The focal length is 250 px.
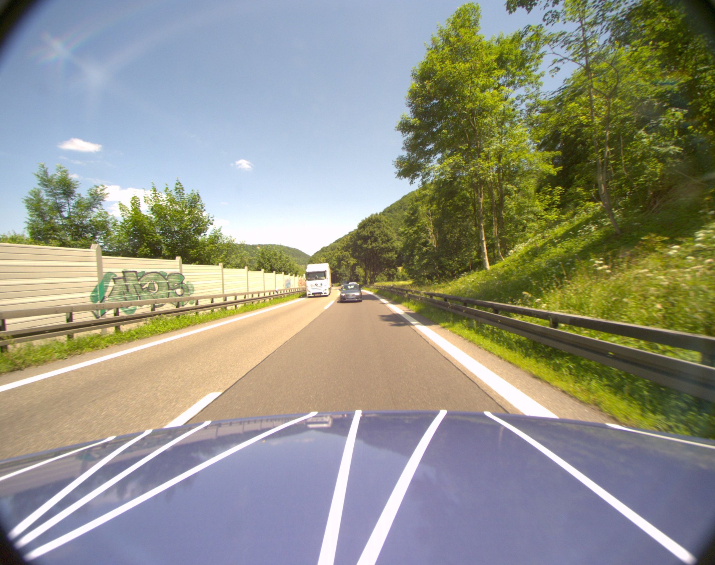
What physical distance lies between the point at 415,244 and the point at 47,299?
37.6 meters

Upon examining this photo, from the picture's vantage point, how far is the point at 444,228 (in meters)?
28.2

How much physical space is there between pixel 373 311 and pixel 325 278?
16.3 meters

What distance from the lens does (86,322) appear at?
8299 mm

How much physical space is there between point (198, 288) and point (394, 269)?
131ft

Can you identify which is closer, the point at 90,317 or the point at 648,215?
the point at 90,317

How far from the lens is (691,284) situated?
3813 mm

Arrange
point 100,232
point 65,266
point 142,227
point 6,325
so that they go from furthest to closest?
point 142,227, point 100,232, point 65,266, point 6,325

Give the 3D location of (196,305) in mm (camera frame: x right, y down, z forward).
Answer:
(-7769, 963, 12009)

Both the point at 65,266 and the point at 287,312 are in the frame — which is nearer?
the point at 65,266

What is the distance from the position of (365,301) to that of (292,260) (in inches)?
936

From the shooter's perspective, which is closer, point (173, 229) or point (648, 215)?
point (648, 215)

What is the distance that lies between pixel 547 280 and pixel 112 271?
50.2 feet

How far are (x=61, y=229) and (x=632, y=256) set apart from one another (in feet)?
65.6

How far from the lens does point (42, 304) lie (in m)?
7.18

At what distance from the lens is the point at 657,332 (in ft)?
12.8

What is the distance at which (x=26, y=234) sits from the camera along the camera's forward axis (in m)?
10.3

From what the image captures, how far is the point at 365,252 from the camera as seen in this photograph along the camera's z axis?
57128 mm

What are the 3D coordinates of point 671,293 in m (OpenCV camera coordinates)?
(5.24, 0.14, 4.21)

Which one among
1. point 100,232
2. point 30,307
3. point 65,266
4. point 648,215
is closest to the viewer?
point 30,307

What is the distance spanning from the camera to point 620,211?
10.9 metres

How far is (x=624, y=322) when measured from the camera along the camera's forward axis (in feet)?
14.2

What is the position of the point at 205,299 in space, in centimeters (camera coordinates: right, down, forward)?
(-759, 70, 1240)
